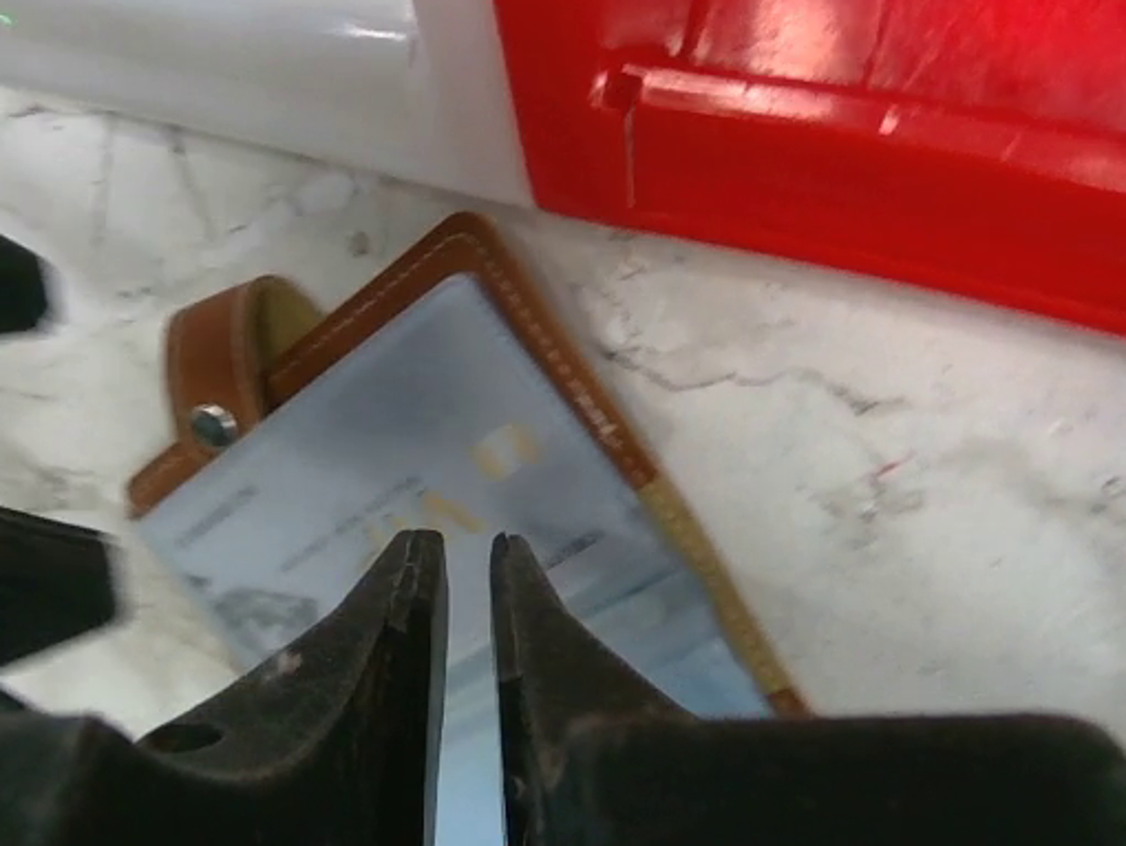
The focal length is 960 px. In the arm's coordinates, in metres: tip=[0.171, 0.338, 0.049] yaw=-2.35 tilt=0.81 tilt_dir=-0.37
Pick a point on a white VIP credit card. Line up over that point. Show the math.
White VIP credit card: at (433, 438)
Spot straight below the gripper: (530, 517)
Offset right in the image ≈ -0.018 m
Offset up in the image ≈ 0.014 m
Image right, in the arm's axes = (cos(yaw), sin(yaw)) = (cos(-2.35), sin(-2.35)) = (-0.703, -0.711)
Image up, in the arm's axes = (-sin(yaw), cos(yaw)) = (0.711, -0.703)
Move = offset right * image right + offset up * image up = -0.018 * (-0.703, -0.711) + 0.014 * (0.711, -0.703) = (0.023, 0.003) m
Target = tip + move = (0.171, 0.338) + (0.023, 0.003) = (0.194, 0.341) m
Length of the move = sqrt(0.023^2 + 0.003^2) = 0.023 m
Lined up already (within 0.02 m)? 0.023 >= 0.02, so no
